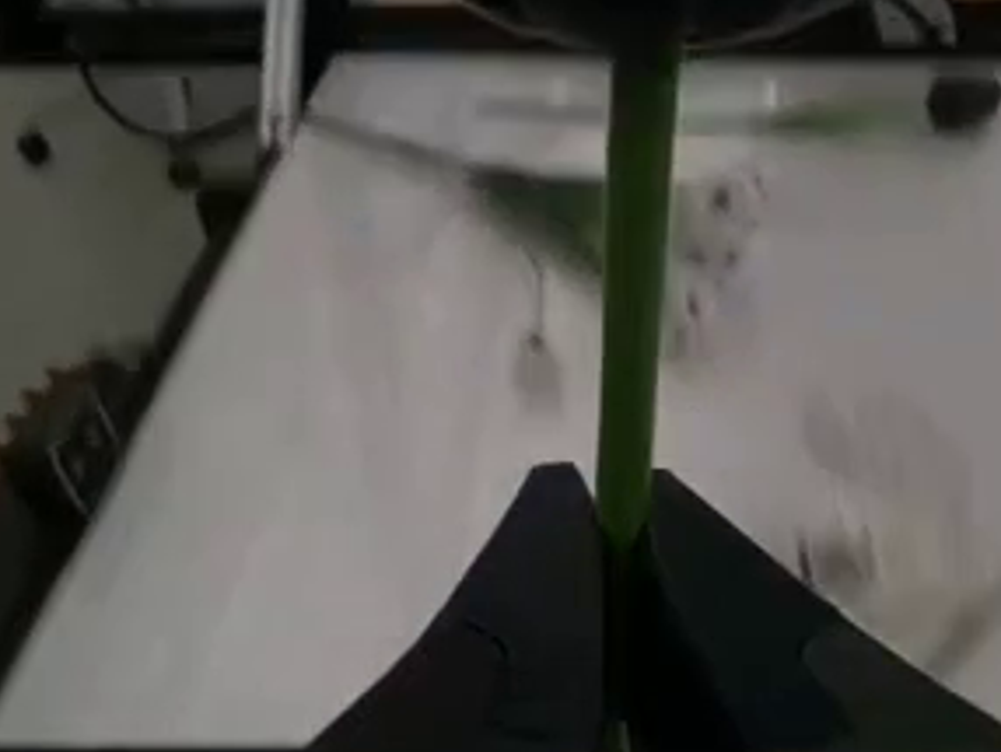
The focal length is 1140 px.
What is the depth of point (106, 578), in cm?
49.1
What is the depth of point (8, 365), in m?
1.922
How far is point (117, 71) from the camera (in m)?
0.887
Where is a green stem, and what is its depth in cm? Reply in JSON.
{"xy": [642, 120], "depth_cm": 8.3}
